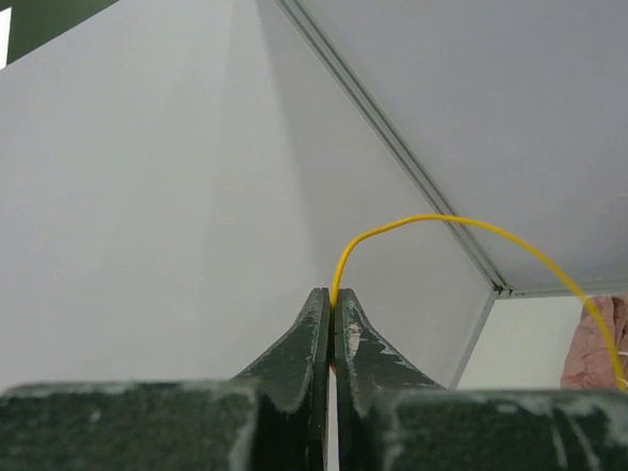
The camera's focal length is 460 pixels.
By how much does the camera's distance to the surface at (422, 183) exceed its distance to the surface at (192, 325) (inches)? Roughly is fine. 12 inches.
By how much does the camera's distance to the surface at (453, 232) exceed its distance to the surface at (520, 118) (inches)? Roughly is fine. 11 inches.
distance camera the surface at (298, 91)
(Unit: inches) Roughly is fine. 35 inches.
